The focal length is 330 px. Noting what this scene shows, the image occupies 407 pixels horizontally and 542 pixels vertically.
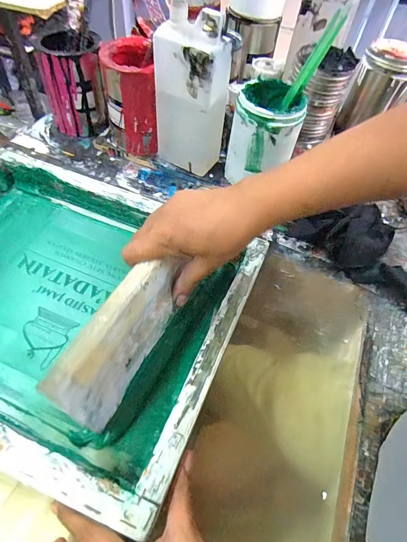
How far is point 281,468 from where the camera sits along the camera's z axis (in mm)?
552

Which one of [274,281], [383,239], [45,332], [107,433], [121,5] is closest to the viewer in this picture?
[107,433]

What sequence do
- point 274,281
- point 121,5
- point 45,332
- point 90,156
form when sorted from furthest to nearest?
point 121,5 → point 90,156 → point 274,281 → point 45,332

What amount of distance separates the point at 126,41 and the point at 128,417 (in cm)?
54.8

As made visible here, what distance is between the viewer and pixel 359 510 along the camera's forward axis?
0.322 m

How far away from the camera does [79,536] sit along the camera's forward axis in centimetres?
26.3

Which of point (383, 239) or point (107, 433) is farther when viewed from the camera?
point (383, 239)

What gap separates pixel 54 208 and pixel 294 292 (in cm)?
38.4

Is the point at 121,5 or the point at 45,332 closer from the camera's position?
the point at 45,332

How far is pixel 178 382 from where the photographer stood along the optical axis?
36.7 cm

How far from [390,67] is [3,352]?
74.2 centimetres

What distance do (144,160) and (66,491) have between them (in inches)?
19.41

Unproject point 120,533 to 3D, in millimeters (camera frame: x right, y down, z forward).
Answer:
(-66, 208, 262)

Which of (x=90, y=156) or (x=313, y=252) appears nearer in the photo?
(x=313, y=252)

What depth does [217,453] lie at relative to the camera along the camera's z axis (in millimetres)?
562

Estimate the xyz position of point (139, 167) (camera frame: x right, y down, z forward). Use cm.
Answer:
(-11.3, -18.5, 58.7)

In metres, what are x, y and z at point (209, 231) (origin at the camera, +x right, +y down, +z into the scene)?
(0.006, -0.037, 0.309)

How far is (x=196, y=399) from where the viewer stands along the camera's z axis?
326mm

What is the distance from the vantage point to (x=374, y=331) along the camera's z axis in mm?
440

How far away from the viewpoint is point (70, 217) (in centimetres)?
50.4

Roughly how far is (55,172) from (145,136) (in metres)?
0.158

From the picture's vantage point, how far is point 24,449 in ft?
0.943

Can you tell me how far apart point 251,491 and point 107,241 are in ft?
1.487
